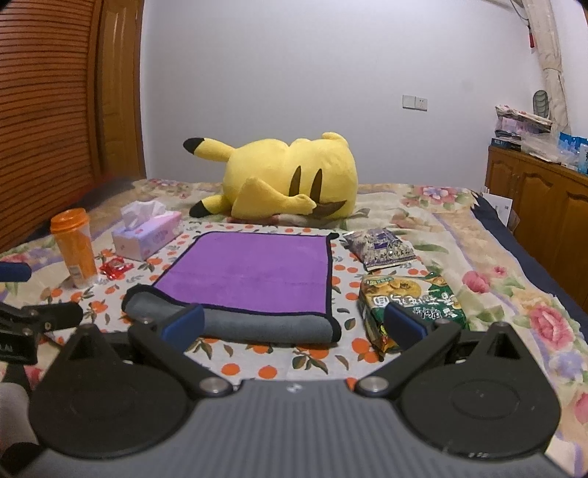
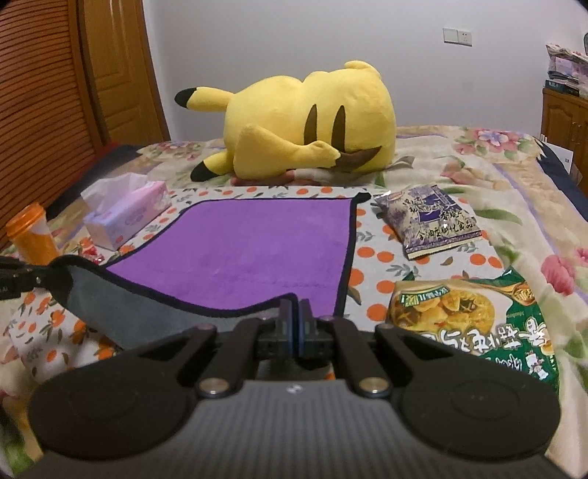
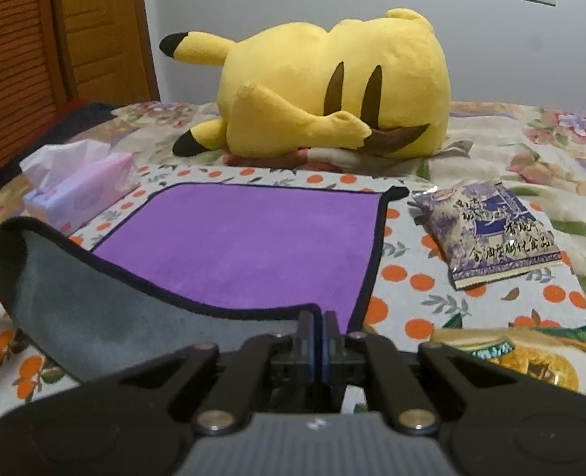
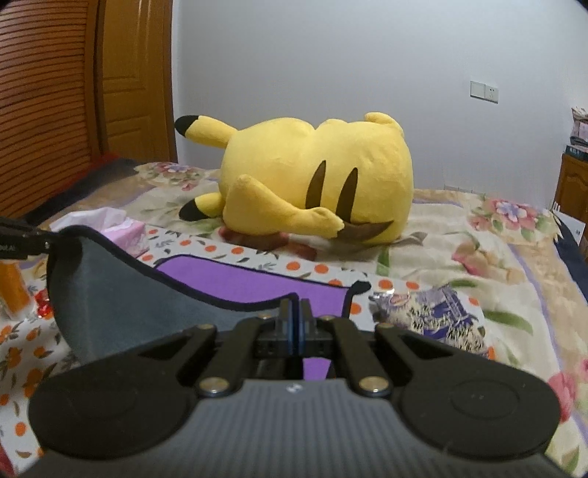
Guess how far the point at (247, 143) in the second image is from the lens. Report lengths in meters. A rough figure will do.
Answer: 0.5
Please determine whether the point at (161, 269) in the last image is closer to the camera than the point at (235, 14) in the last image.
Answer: yes
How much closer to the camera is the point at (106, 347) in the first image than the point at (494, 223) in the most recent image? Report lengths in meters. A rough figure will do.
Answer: 0.5
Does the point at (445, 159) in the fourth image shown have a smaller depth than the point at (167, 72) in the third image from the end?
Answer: yes
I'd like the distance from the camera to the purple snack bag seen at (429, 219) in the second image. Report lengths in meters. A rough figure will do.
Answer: 0.3
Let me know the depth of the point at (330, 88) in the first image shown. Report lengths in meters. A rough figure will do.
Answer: 1.5
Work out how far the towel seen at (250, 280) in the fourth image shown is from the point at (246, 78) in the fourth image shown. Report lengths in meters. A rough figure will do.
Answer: 1.5
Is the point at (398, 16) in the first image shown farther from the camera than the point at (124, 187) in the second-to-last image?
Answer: yes
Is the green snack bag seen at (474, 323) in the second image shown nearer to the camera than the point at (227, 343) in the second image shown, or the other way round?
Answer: point at (227, 343) in the second image shown
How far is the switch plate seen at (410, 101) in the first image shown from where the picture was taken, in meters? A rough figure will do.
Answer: 1.5
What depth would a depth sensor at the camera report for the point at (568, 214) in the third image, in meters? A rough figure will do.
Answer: 0.3
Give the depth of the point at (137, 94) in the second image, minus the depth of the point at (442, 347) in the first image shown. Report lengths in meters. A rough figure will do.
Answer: 1.3
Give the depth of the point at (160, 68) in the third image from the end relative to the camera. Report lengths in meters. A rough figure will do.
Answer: 1.5
